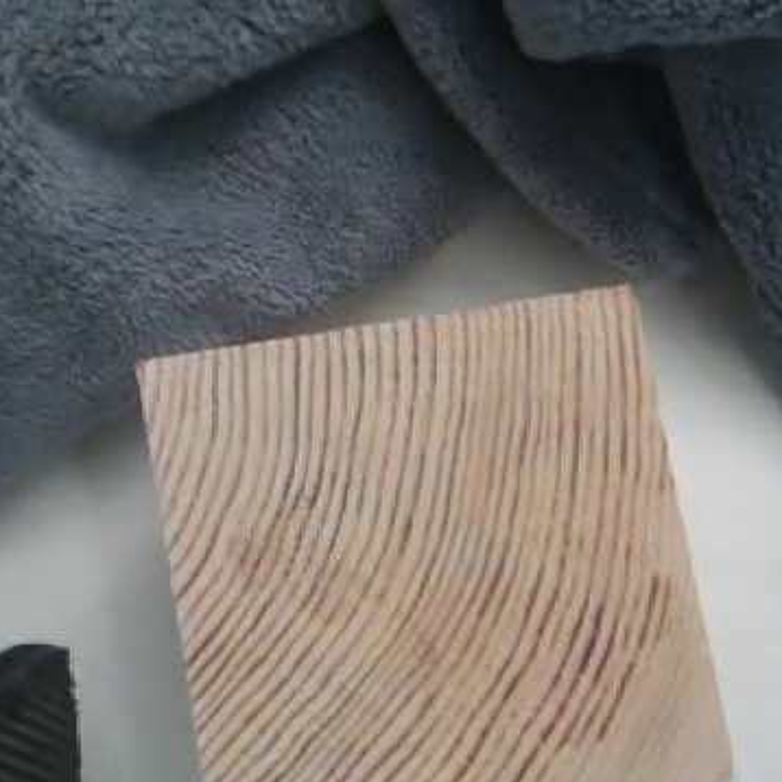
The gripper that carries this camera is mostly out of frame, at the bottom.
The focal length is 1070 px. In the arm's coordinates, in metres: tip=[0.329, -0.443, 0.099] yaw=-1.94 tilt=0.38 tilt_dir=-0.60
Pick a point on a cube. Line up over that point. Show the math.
Cube: at (431, 577)
Spot straight below the gripper: (468, 693)
Error right in the image ≈ -0.004 m
Error up in the image ≈ 0.017 m
Image right, in the arm's axes = (cos(yaw), sin(yaw)) = (cos(-1.94), sin(-1.94)) = (-0.361, -0.933)
Image up, in the arm's axes = (-sin(yaw), cos(yaw)) = (0.933, -0.361)
Move = error right * image right + error up * image up = -0.004 * (-0.361, -0.933) + 0.017 * (0.933, -0.361) = (0.017, -0.002) m
Target = tip + move = (0.329, -0.443) + (0.017, -0.002) = (0.346, -0.445) m
Length of the move = sqrt(0.017^2 + (-0.002)^2) = 0.017 m
Lined up before the move (within 0.02 m)? 0.017 < 0.02, so yes
